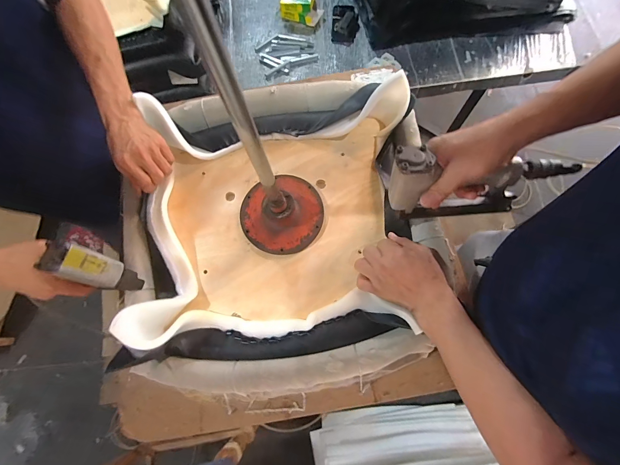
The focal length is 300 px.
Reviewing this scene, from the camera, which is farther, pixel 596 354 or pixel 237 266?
pixel 237 266

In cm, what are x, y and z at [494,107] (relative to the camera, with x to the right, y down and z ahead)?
(116.5, -79.0, 189.1)

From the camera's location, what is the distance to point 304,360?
1.478 ft

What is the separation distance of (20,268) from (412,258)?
1.780ft

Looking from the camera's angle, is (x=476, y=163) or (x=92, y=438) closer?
(x=476, y=163)

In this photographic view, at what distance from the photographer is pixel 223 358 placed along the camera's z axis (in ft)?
1.563

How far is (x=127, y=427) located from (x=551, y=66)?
1.493 metres

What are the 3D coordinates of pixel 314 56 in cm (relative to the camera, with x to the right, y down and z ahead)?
(1.6, -62.4, 106.0)

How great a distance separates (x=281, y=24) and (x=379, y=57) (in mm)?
389

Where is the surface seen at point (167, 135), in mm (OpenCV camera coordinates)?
(-269, -183, 564)

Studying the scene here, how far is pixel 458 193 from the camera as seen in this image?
0.427 m

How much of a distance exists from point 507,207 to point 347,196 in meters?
0.255

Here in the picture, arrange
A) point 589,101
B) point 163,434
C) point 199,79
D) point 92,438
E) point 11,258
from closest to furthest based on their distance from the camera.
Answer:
point 589,101
point 11,258
point 163,434
point 199,79
point 92,438

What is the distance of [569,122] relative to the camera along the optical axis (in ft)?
1.091

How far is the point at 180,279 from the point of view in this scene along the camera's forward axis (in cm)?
50.2

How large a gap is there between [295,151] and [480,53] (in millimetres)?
916

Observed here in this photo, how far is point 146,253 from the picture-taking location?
1.719 feet

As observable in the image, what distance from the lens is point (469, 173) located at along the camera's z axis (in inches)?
14.81

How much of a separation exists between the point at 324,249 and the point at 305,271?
1.97 inches

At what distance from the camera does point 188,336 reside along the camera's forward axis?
464 millimetres

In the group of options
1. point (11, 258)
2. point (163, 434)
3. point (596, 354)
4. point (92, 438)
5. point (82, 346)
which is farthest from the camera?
point (82, 346)

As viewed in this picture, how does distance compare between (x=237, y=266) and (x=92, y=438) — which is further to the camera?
(x=92, y=438)

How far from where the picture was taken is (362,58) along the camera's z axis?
1.051 meters
